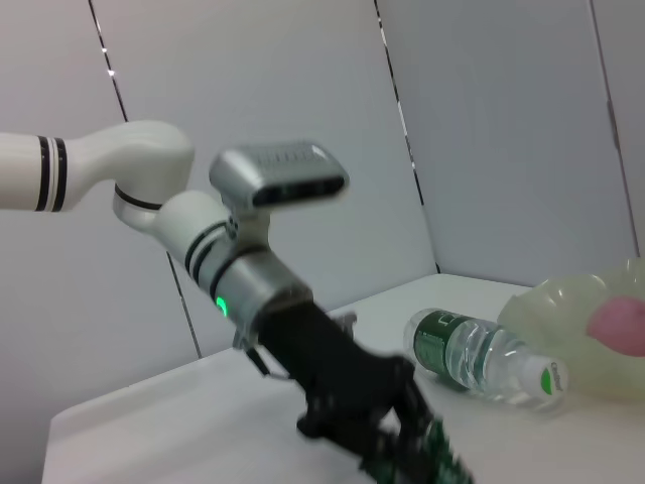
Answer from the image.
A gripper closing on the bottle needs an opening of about 6 centimetres.
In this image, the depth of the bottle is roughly 48 centimetres.
